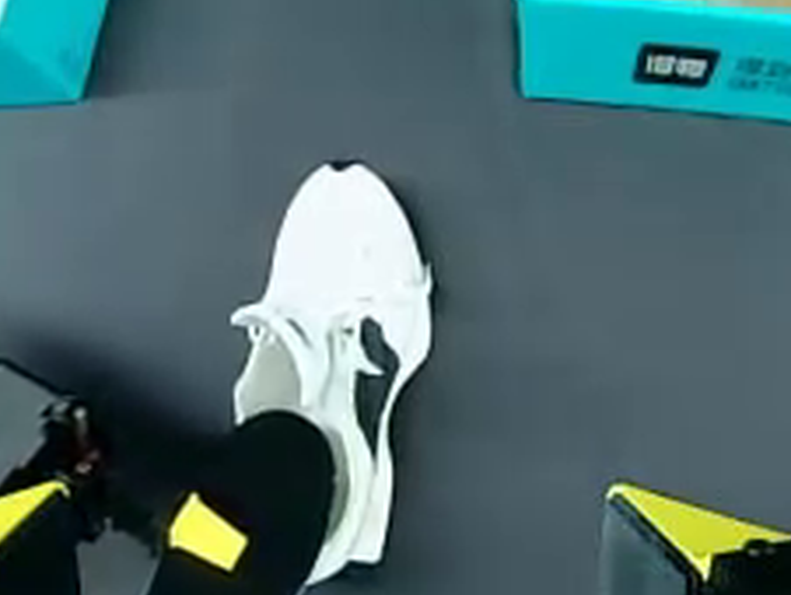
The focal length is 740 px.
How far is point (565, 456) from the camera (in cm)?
47.7
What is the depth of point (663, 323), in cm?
48.3
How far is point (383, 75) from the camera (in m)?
0.58
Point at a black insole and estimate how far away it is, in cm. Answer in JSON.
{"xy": [267, 488], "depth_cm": 39.8}
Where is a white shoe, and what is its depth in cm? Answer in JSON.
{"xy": [337, 330], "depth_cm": 45.4}
